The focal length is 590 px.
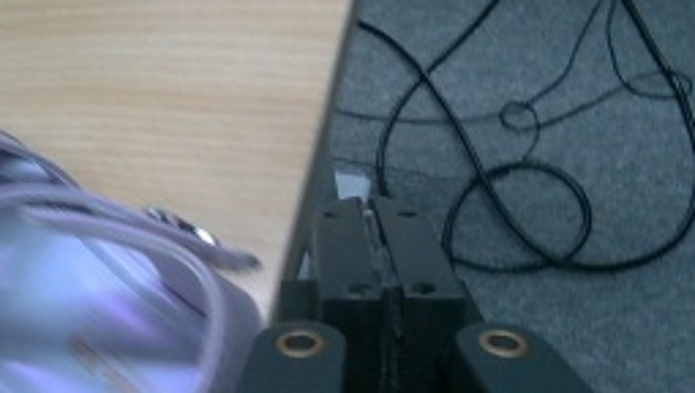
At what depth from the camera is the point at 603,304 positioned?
79.3cm

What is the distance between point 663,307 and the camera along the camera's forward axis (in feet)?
2.57

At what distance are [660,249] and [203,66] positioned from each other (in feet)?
2.58

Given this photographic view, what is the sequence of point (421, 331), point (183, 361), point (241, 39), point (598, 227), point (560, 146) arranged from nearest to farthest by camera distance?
point (421, 331) < point (183, 361) < point (241, 39) < point (598, 227) < point (560, 146)

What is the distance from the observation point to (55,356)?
149mm

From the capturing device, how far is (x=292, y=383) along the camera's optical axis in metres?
0.07

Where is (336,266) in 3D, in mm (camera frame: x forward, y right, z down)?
(88, -2, 10)

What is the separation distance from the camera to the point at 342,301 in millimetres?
79

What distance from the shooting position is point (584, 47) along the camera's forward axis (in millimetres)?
1028

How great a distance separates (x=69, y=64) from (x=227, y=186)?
90 millimetres

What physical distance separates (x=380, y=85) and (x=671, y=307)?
21.76 inches

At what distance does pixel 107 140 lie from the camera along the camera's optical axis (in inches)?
7.67

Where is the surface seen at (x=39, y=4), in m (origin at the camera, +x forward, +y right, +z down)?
(0.238, -0.127, -0.079)

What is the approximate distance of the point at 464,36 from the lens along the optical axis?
1.06 m

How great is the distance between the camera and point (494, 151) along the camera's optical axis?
938mm

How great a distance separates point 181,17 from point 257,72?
45mm

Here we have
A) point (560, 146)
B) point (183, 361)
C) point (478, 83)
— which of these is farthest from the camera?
point (478, 83)

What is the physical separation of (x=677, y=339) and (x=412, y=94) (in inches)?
20.78

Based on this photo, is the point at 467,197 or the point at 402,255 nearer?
the point at 402,255

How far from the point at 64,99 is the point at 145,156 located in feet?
0.15

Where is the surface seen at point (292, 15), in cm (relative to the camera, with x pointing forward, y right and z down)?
(21.8, -2.0, -6.6)

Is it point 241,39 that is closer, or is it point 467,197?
point 241,39

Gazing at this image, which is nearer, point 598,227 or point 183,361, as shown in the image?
point 183,361
